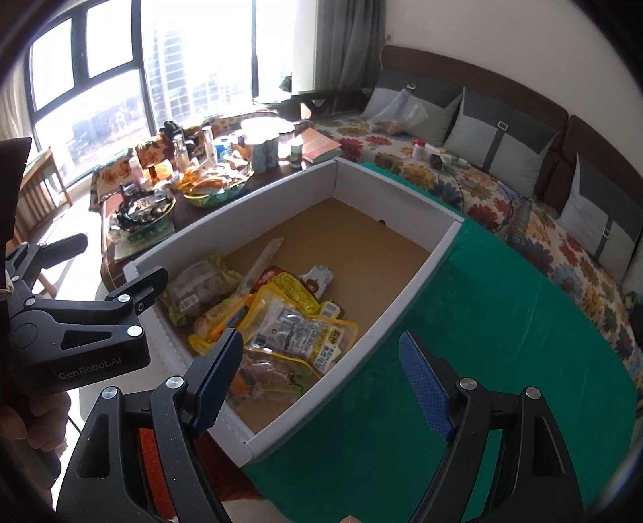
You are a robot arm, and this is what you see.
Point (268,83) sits 94.2 in from the camera.
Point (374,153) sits 39.2 in from the camera.
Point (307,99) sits 50.3 in from the camera.
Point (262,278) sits 16.0 in from the camera.
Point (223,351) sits 3.7 in from the camera.
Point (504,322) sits 14.3 in from the camera.
